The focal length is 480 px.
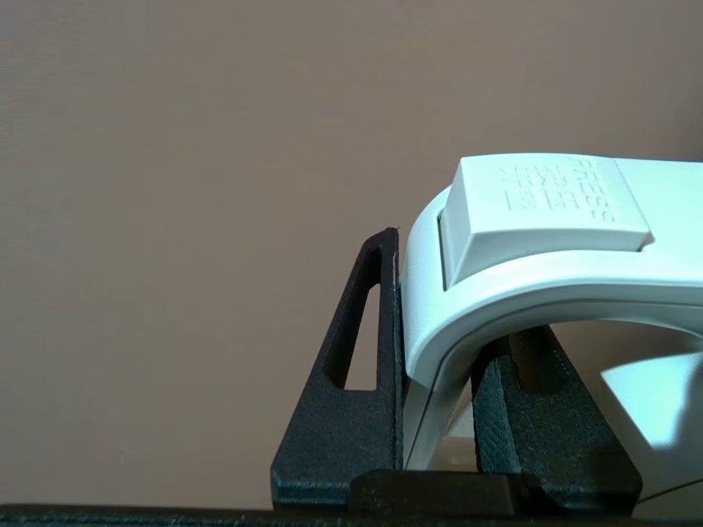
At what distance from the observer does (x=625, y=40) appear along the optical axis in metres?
0.363

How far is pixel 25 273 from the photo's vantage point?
12.32 inches

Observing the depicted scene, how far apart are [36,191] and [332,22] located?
0.205 m

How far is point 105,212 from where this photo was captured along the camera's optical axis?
1.020 ft

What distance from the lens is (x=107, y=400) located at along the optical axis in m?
0.363

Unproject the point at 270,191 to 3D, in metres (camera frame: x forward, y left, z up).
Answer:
(0.334, 0.055, 0.049)

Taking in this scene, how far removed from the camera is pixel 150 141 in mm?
302

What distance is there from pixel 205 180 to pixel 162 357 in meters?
0.138

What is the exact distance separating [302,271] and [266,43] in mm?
156

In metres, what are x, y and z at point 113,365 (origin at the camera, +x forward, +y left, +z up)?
(0.354, 0.170, -0.073)

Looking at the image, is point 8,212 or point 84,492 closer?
point 8,212

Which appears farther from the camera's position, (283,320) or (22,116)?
(283,320)

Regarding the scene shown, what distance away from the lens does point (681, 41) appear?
36.7 cm

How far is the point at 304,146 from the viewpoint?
1.076 ft

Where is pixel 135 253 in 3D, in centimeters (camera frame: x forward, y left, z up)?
(32.6, 14.2, 0.6)

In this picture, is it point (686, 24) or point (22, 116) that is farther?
point (686, 24)

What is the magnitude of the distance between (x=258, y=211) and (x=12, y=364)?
0.630ft

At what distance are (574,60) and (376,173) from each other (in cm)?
18.0

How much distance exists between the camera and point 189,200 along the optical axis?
0.322 m

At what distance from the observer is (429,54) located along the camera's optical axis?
32.6 cm

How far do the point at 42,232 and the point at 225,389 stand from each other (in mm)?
170
